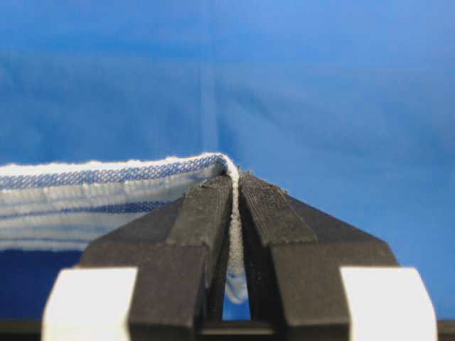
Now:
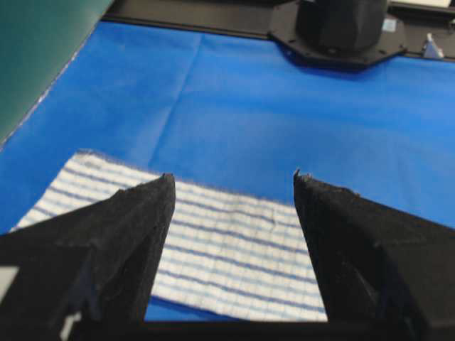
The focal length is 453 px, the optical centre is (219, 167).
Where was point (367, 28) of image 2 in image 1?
out of view
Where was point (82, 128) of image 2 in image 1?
out of view
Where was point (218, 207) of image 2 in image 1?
out of view
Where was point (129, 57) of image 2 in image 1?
out of view
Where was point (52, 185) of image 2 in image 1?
out of view
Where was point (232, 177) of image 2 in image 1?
out of view
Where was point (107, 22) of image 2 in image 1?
out of view
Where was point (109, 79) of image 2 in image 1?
out of view
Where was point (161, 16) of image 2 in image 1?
out of view
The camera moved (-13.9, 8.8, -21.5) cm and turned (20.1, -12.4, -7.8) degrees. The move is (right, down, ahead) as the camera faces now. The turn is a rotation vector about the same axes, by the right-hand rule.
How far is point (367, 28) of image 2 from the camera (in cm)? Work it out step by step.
In image 1: out of view, so can't triangulate
Depth by eye ≈ 63.3 cm
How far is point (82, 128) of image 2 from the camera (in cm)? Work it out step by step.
In image 1: out of view, so can't triangulate
Depth by eye ≈ 54.0 cm
